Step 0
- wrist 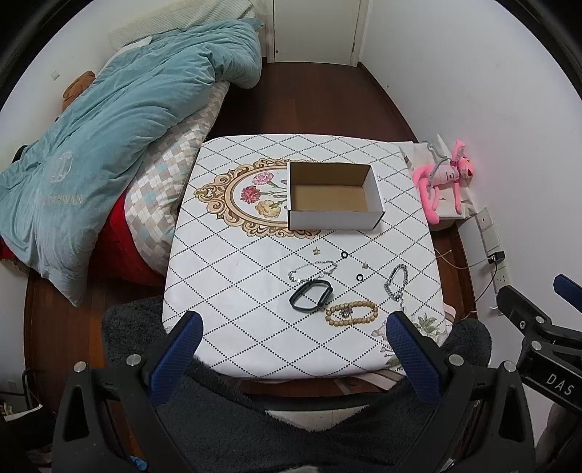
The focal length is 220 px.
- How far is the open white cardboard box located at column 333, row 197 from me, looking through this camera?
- About 47.4 cm.
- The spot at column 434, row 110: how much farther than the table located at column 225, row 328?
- About 50.4 cm.
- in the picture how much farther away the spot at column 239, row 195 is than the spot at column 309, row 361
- About 12.8 cm.
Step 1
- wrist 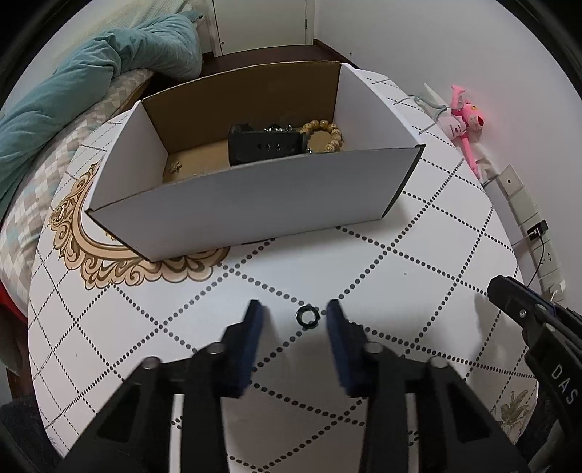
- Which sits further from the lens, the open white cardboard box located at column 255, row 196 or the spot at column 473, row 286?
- The spot at column 473, row 286.
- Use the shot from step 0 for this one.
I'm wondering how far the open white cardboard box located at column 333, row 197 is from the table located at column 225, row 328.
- About 34.5 cm.
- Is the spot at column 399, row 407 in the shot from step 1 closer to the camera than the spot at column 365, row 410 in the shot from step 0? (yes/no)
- Yes.
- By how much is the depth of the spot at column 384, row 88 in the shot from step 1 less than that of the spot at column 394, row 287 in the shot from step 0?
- 15.1 cm.
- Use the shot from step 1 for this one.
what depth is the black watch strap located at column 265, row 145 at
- About 11.8 cm.
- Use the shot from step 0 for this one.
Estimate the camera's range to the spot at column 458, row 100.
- About 65.4 cm.
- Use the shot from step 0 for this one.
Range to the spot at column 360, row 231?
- About 44.4 cm.
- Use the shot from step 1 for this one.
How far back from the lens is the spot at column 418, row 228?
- About 15.1 cm.
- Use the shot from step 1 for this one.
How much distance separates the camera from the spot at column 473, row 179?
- About 17.6 cm.
